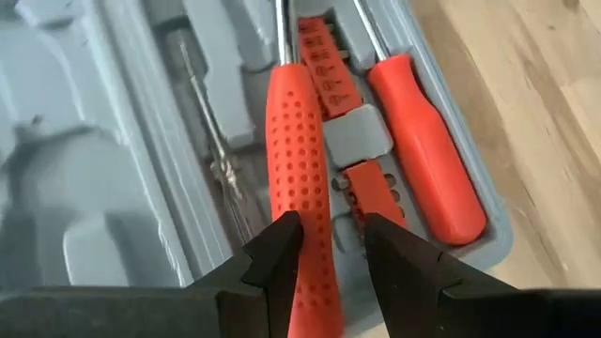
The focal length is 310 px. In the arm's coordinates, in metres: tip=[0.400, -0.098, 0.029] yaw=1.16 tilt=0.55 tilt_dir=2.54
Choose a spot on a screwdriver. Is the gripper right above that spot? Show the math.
Screwdriver: pixel (427, 161)
Spot straight below the gripper: (331, 225)
Offset right in the picture ≈ 0.045 m
Offset up in the picture ≈ 0.027 m
Picture right, in the arm's axes = (cos(yaw), sin(yaw)) = (cos(1.16), sin(1.16)) = (0.399, 0.917)
Picture up, in the arm's axes = (-sin(yaw), cos(yaw)) = (-0.917, 0.399)
Move = offset right × picture right + offset up × picture up = 0.045 × (0.399, 0.917) + 0.027 × (-0.917, 0.399) = (-0.007, 0.052) m
Goal = tip + move = (0.400, -0.098) + (-0.007, 0.052) = (0.393, -0.046) m
Distance to move = √((-0.007)² + 0.052²) = 0.052 m
Lined up (within 0.02 m)? 0.052 ≥ 0.02, so no
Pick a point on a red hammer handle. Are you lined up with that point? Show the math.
Red hammer handle: pixel (300, 178)
Spot straight below the gripper: (331, 225)
Offset right in the picture ≈ -0.010 m
Offset up in the picture ≈ 0.016 m
Picture right, in the arm's axes = (cos(yaw), sin(yaw)) = (cos(1.16), sin(1.16)) = (0.399, 0.917)
Picture up, in the arm's axes = (-sin(yaw), cos(yaw)) = (-0.917, 0.399)
Move = offset right × picture right + offset up × picture up = -0.010 × (0.399, 0.917) + 0.016 × (-0.917, 0.399) = (-0.019, -0.003) m
Goal = tip + move = (0.400, -0.098) + (-0.019, -0.003) = (0.381, -0.101) m
Distance to move = √((-0.019)² + (-0.003)²) = 0.019 m
Lined up (within 0.02 m)? 0.019 < 0.02, so yes
